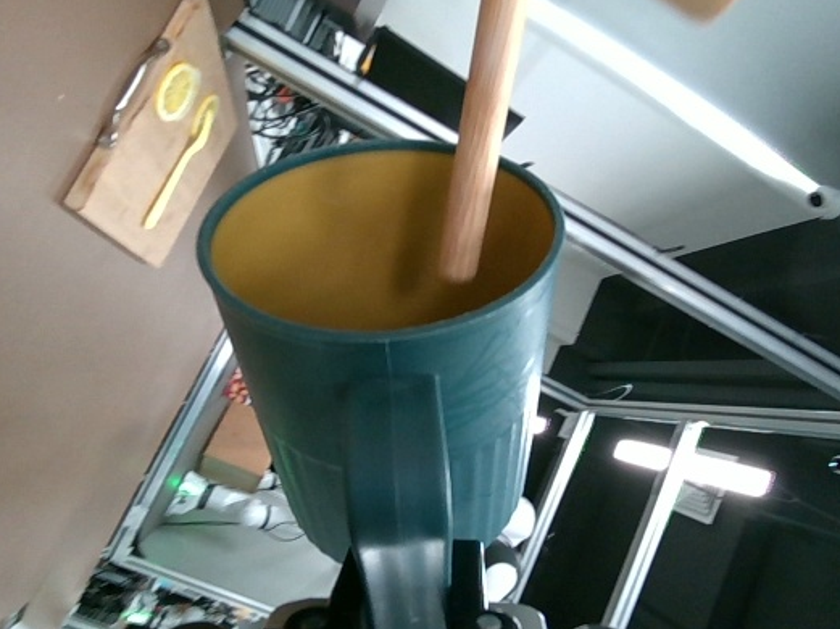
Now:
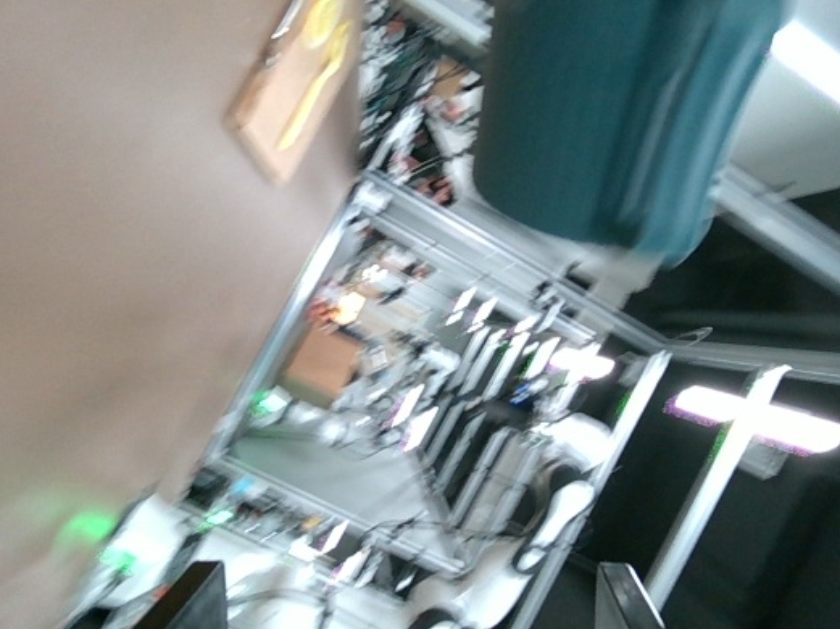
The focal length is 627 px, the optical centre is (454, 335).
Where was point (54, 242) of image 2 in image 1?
out of view
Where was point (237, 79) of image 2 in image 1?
[69, 157]
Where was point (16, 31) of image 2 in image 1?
out of view
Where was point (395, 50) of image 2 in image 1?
[286, 123]
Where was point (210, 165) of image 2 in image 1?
[46, 251]
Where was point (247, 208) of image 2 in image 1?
[115, 293]
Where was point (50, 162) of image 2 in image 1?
out of view
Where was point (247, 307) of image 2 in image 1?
[137, 394]
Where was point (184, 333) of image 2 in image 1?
[44, 435]
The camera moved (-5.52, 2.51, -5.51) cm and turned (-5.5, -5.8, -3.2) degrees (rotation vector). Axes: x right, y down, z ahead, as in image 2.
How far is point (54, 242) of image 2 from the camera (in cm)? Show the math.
Match in image 1: out of view, so can't triangulate
Estimated depth ≈ 42.4 cm
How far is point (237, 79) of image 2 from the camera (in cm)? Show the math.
Match in image 1: (69, 157)
Lens distortion: small
Corrected for the turn = (69, 157) rotated by (5.5, 5.8, 3.2) degrees = (152, 82)
Shift in x = 152 - 237 = -85 px
Pixels from centre = 152 - 454 = -302 px
Depth = (focal length × move right - pixels from centre × move ahead) / shift = (627 × (-5.52) - (-302) × (-5.51)) / (-85) = (-3461.04 - 1664.02) / (-85) = -5125.06 / (-85) = 60.3 cm
